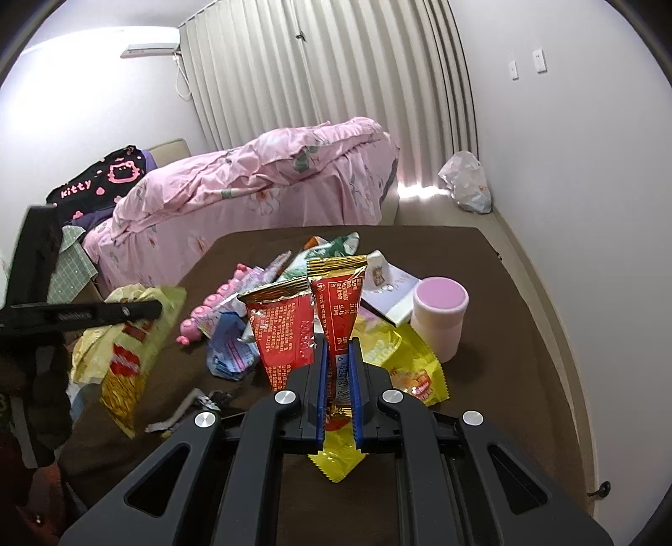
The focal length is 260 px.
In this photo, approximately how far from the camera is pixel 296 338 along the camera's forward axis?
129 millimetres

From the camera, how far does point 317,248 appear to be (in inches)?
12.27

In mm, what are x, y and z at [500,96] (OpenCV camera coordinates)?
(905, -1028, 942)

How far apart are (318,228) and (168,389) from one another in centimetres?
39.5

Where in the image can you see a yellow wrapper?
(411, 361)

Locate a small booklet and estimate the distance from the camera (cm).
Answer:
[390, 281], 28.6 cm

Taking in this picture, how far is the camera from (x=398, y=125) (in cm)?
186.2

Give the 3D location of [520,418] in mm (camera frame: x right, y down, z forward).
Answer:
(153, 114, 155)

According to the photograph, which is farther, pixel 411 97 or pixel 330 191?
pixel 411 97

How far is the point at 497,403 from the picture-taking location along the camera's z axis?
0.568 feet

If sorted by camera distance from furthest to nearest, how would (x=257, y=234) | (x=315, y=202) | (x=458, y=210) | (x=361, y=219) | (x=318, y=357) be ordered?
(x=458, y=210)
(x=361, y=219)
(x=315, y=202)
(x=257, y=234)
(x=318, y=357)

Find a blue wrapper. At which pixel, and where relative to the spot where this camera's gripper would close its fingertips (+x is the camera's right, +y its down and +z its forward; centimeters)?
[231,348], offset (-10.7, 3.0, 11.2)

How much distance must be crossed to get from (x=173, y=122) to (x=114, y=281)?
6.169 feet

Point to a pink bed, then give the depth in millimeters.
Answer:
(260, 185), 583 millimeters

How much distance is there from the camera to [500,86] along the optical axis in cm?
88.7

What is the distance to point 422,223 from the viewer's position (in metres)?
1.564

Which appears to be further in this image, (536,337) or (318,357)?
(536,337)

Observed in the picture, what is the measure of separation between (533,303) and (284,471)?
41.52 inches

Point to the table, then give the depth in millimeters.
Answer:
[483,399], 181 millimeters

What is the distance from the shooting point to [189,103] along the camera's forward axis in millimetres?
2076

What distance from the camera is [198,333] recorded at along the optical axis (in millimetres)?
274

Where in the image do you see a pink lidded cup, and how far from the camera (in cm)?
(439, 315), 19.4 cm

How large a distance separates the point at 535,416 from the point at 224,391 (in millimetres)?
288
